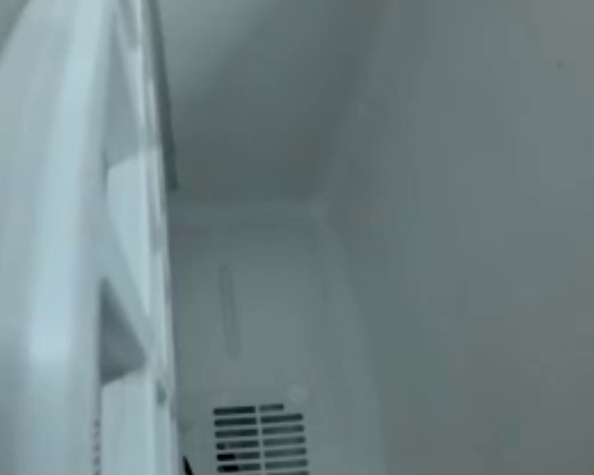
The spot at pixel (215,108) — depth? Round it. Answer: approximately 0.17 metres
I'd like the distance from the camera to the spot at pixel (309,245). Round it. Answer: approximately 0.22 metres
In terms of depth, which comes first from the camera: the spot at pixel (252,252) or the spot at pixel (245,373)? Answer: the spot at pixel (245,373)
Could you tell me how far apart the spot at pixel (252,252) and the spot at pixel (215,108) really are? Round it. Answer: approximately 0.08 metres
